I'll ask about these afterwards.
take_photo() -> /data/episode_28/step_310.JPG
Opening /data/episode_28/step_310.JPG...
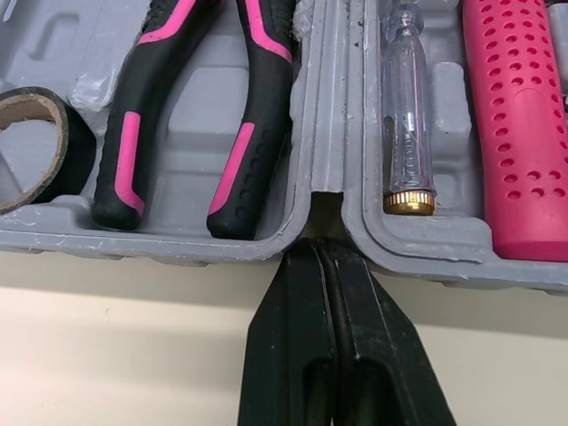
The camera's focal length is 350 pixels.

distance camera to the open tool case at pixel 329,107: 3.8 in
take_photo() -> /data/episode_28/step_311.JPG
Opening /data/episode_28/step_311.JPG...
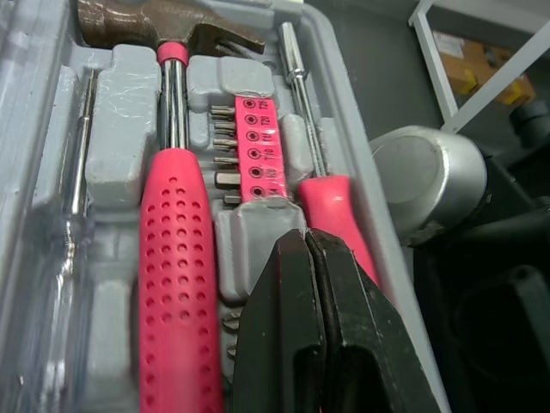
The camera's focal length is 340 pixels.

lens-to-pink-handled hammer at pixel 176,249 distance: 3.7 in
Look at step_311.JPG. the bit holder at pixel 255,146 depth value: 4.7 in
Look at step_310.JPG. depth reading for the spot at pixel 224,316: 3.8 in
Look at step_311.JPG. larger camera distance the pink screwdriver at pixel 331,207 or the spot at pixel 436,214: the spot at pixel 436,214
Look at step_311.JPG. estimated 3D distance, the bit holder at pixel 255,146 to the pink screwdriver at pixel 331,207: 1.3 in
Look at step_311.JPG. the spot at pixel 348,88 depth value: 5.7 in
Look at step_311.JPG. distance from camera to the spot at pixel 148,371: 3.2 in
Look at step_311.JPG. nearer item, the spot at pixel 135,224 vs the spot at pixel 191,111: the spot at pixel 135,224
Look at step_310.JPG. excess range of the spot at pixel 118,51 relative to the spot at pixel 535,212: 1.2 in
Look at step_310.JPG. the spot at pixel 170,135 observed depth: 4.2 in
